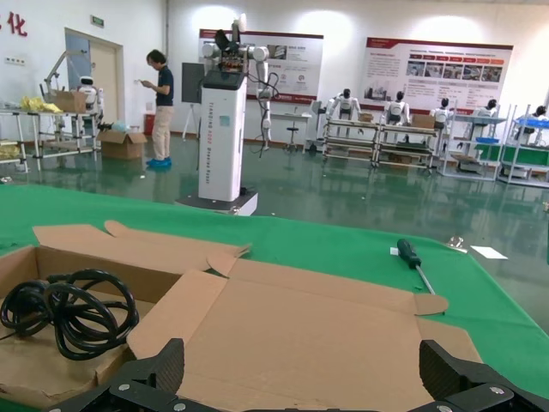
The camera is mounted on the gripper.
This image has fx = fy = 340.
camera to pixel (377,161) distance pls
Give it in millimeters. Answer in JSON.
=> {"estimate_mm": 6295}
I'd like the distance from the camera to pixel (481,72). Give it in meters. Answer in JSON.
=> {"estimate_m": 5.902}
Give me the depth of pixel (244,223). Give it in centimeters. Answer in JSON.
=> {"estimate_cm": 77.5}
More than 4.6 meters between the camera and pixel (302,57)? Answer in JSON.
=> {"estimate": true}
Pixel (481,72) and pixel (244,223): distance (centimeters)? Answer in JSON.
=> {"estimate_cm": 678.7}
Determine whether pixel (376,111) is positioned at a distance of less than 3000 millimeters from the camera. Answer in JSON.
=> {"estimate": false}
